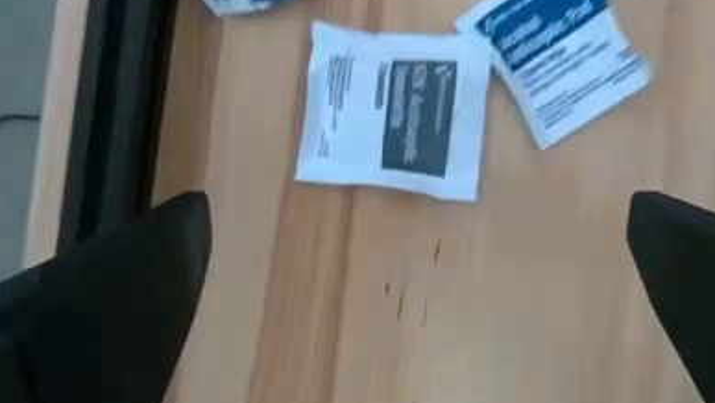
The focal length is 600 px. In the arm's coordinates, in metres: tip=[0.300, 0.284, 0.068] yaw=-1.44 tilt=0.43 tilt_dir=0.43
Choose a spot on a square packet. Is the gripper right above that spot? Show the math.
Square packet: pixel (390, 109)
Spot straight below the gripper: (439, 196)
Gap right in the image ~ -0.015 m
Gap up in the image ~ 0.027 m
Image right, in the arm's axes = (cos(yaw), sin(yaw)) = (cos(-1.44), sin(-1.44)) = (0.130, -0.991)
Image up, in the arm's axes = (-sin(yaw), cos(yaw)) = (0.991, 0.130)
Move = gap right * image right + gap up * image up = -0.015 * (0.130, -0.991) + 0.027 * (0.991, 0.130) = (0.025, 0.018) m
Goal = tip + move = (0.300, 0.284) + (0.025, 0.018) = (0.325, 0.302) m
Distance to move = sqrt(0.025**2 + 0.018**2) = 0.031 m
Lined up (within 0.02 m)? 0.031 >= 0.02, so no
